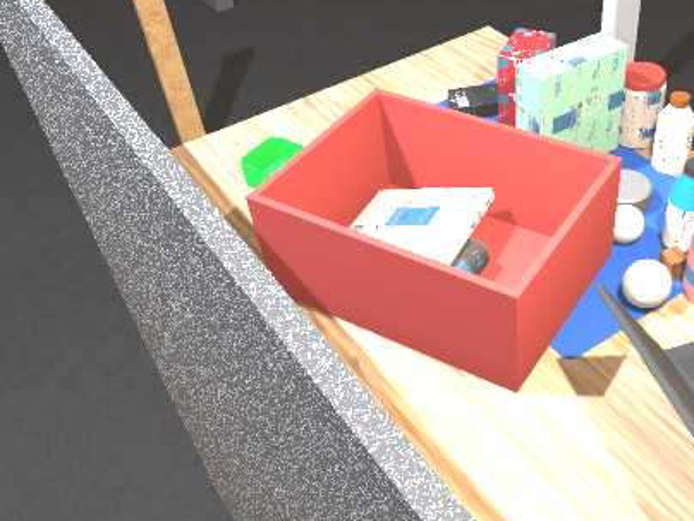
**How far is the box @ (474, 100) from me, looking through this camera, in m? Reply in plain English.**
The depth is 1.48 m.

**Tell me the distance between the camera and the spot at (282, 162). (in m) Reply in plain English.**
1.46 m or so.

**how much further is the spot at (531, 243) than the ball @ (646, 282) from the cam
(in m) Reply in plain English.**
That's about 0.17 m.

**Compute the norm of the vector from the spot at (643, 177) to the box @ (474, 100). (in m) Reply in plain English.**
It's about 0.36 m.

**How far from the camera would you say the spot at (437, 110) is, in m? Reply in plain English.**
The camera is 1.21 m from the spot at (437, 110).

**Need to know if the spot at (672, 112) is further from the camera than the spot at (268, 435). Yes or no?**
yes

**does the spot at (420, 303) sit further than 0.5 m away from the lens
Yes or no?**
yes

